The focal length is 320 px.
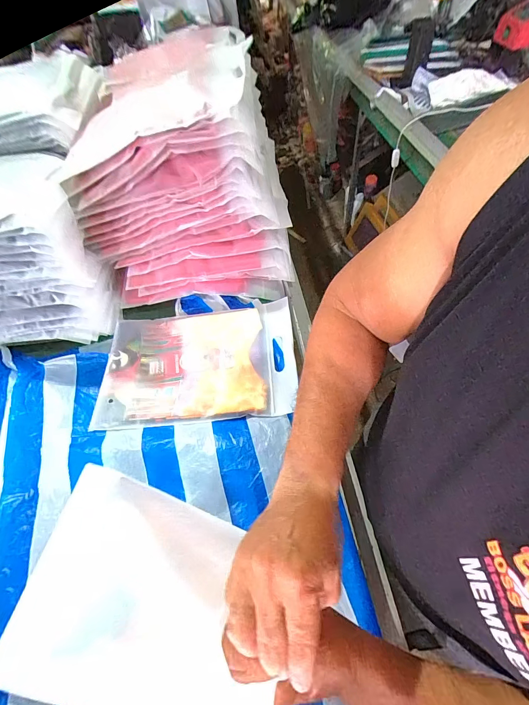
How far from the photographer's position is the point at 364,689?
10.72 inches

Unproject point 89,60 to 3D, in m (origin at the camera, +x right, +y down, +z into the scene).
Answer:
(-0.835, -1.388, 1.539)

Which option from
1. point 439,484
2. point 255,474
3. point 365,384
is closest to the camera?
point 439,484

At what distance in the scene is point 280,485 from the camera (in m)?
0.308

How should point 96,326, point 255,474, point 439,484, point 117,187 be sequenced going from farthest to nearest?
1. point 96,326
2. point 117,187
3. point 255,474
4. point 439,484

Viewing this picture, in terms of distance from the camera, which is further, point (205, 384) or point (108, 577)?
point (205, 384)

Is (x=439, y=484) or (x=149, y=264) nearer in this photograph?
(x=439, y=484)

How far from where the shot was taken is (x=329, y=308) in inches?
14.73

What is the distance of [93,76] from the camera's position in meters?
0.661

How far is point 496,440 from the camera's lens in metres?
0.195

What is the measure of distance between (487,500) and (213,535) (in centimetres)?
27.3

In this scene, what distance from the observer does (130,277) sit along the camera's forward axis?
64.5 centimetres

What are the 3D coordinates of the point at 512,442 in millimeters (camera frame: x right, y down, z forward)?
(143, 52, 186)

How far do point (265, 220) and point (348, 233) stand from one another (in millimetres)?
1610

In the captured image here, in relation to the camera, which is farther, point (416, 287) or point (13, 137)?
point (13, 137)

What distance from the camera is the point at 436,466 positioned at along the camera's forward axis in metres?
0.248

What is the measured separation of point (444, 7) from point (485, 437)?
63.09 inches

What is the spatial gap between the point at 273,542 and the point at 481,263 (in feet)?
0.810

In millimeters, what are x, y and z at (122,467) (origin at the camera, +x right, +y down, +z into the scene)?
(-222, 180, 508)

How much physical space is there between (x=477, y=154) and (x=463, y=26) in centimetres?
159.9

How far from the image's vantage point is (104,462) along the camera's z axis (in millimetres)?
516

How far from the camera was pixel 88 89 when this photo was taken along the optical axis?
0.669 m

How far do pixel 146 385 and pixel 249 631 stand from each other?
440 mm
